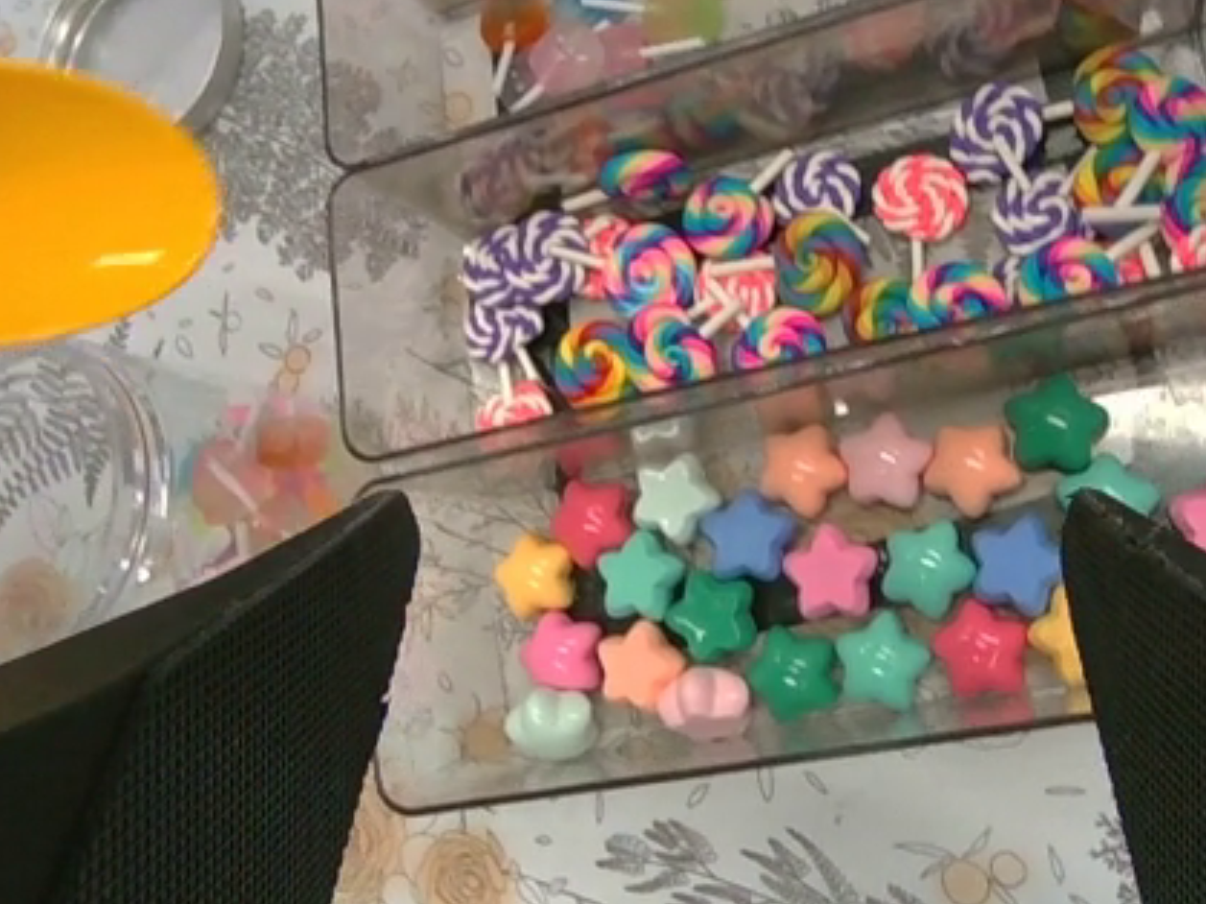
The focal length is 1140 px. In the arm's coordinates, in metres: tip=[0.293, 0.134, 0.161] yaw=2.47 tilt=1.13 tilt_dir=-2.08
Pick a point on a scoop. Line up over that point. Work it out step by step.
Scoop: pixel (12, 200)
Going straight down, the gripper lands at: (923, 570)
Error right in the image ≈ -0.166 m
Error up in the image ≈ 0.072 m
Image right, in the arm's axes = (cos(yaw), sin(yaw)) = (cos(2.47), sin(2.47)) = (-0.783, 0.622)
Image up, in the arm's axes = (-sin(yaw), cos(yaw)) = (-0.622, -0.783)
Move = error right * image right + error up * image up = -0.166 * (-0.783, 0.622) + 0.072 * (-0.622, -0.783) = (0.085, -0.160) m
New position = tip + move = (0.293, 0.134) + (0.085, -0.160) = (0.378, -0.026) m
Distance to move = sqrt(0.085^2 + (-0.160)^2) = 0.181 m
Lined up before moving (within 0.02 m)? 0.181 >= 0.02, so no
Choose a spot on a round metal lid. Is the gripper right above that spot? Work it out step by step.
Round metal lid: pixel (148, 18)
Going straight down, the gripper lands at: (923, 570)
Error right in the image ≈ -0.282 m
Error up in the image ≈ 0.206 m
Image right, in the arm's axes = (cos(yaw), sin(yaw)) = (cos(2.47), sin(2.47)) = (-0.783, 0.622)
Image up, in the arm's axes = (-sin(yaw), cos(yaw)) = (-0.622, -0.783)
Move = error right * image right + error up * image up = -0.282 * (-0.783, 0.622) + 0.206 * (-0.622, -0.783) = (0.093, -0.337) m
New position = tip + move = (0.293, 0.134) + (0.093, -0.337) = (0.386, -0.203) m
Distance to move = sqrt(0.093^2 + (-0.337)^2) = 0.350 m
Lined up (within 0.02 m)? 0.350 >= 0.02, so no
